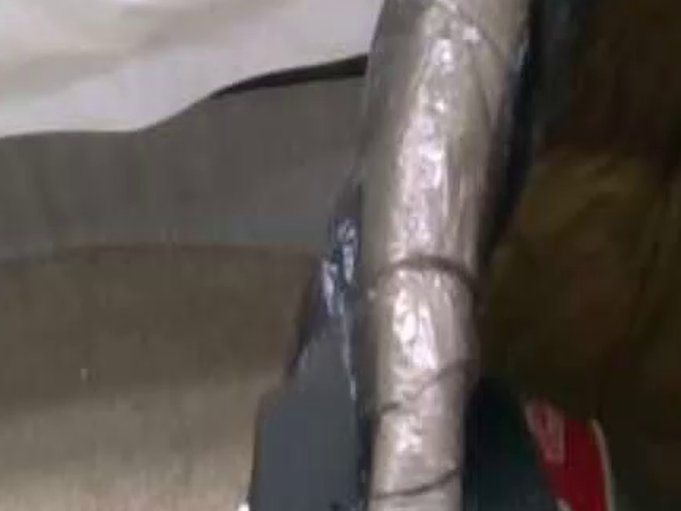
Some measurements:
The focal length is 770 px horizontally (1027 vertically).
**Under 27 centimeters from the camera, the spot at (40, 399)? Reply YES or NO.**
NO

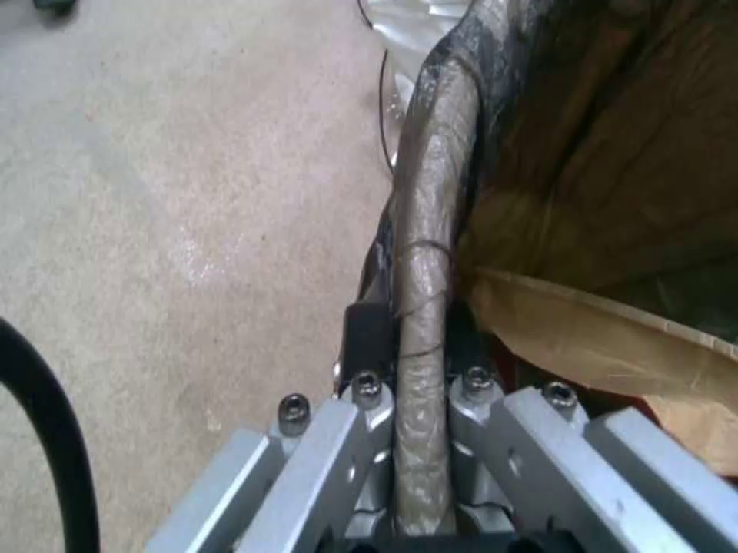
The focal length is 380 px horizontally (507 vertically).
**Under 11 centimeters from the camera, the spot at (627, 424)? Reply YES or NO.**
YES

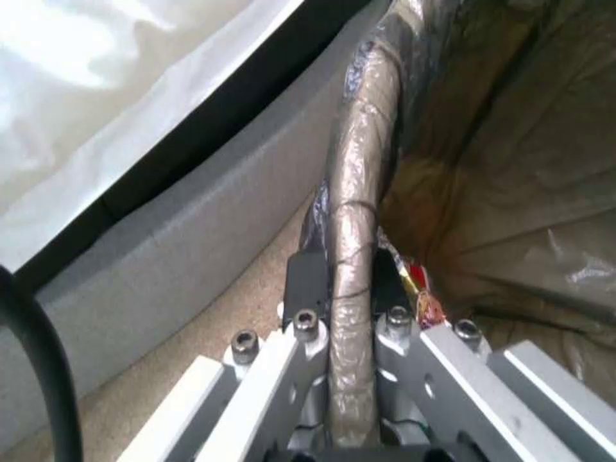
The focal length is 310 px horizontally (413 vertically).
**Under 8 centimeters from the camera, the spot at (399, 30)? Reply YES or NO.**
NO

